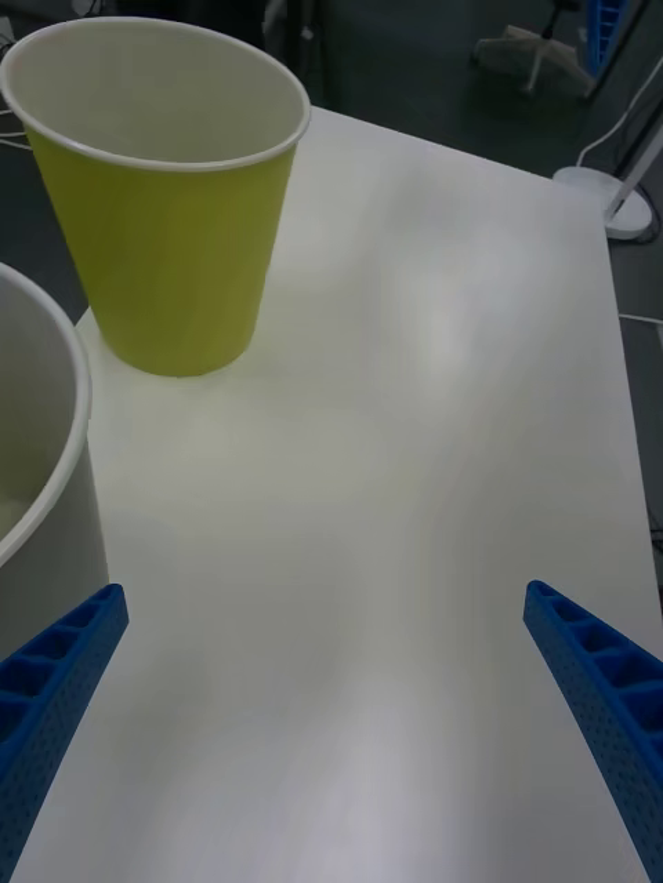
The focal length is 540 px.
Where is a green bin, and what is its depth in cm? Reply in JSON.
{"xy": [167, 233], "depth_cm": 37.3}
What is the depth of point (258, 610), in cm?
41.8
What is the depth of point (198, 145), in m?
0.495
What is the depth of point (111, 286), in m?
0.432
